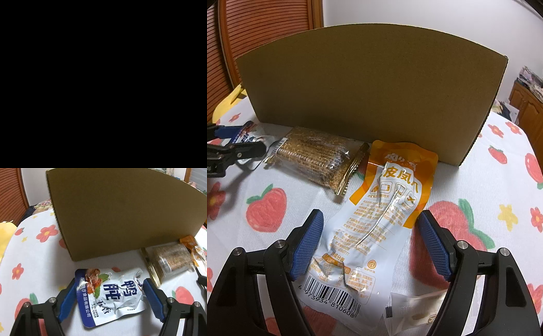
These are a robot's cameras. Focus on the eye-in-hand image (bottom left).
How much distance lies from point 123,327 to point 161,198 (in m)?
0.148

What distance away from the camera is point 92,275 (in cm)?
10.8

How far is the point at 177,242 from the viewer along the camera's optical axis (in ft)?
0.541

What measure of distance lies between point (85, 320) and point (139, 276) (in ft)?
0.287

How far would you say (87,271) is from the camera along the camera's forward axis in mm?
111

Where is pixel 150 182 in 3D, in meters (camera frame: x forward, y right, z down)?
(0.068, 0.041, -0.065)

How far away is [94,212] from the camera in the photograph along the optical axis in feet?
0.284

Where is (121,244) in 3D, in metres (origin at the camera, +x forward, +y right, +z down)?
(0.133, 0.024, -0.011)

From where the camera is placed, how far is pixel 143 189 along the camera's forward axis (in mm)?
74

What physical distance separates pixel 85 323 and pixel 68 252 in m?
0.109

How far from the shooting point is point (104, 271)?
11.1 centimetres

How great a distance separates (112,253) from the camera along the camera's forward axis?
5.75 inches

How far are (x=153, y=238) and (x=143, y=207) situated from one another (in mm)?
64

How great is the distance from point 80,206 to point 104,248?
2.65 inches

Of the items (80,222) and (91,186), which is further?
(80,222)

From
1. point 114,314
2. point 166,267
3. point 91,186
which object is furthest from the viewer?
point 166,267

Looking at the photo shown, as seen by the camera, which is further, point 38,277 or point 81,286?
point 38,277

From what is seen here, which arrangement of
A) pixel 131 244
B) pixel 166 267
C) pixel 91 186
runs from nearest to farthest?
pixel 91 186, pixel 166 267, pixel 131 244

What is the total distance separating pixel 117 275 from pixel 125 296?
0.087 feet

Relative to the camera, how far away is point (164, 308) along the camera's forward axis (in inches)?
2.34

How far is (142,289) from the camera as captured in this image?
0.104m

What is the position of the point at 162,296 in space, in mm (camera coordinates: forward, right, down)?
(73, 53, 41)
